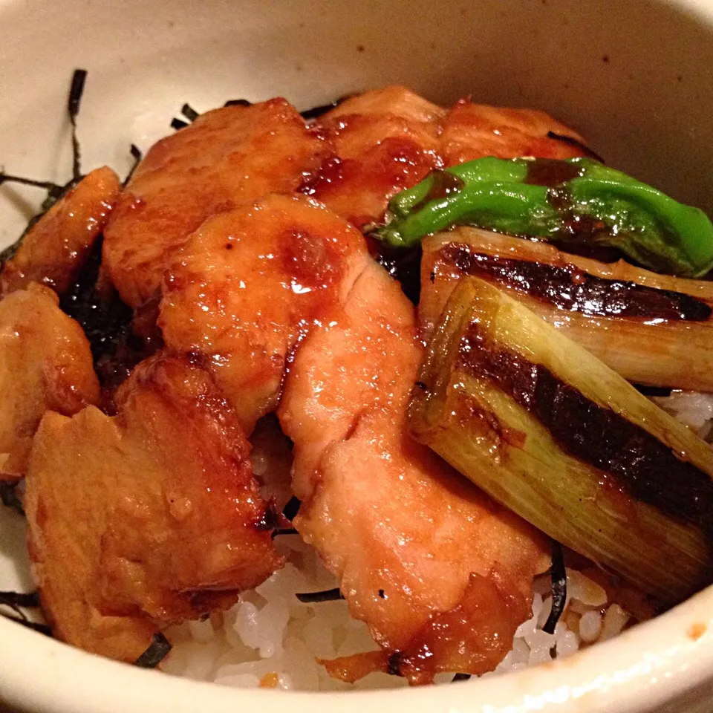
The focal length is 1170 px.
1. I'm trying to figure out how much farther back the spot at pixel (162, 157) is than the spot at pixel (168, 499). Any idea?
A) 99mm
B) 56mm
B
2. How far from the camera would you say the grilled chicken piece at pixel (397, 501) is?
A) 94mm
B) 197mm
B
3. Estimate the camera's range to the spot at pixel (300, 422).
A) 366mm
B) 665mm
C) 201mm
C
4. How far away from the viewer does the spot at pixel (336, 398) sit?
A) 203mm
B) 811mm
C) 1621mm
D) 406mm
A
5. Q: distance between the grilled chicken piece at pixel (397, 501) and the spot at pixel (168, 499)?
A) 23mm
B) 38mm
B
